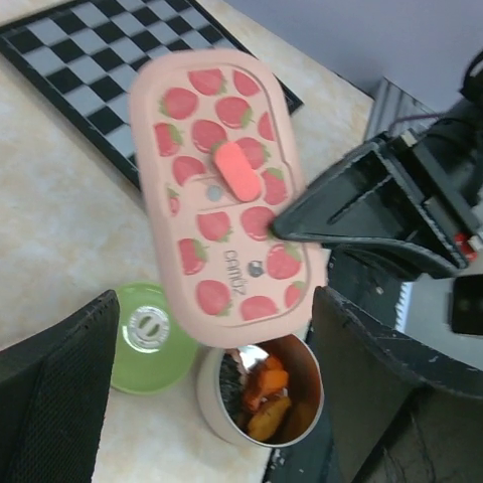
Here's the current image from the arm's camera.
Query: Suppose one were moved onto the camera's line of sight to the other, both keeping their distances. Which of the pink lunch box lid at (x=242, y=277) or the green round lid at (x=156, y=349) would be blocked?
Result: The green round lid
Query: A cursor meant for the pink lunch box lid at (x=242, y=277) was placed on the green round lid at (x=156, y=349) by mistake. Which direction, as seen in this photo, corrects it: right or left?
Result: Right
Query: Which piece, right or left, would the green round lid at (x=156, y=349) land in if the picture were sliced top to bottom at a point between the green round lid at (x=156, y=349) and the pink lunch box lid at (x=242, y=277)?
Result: Left
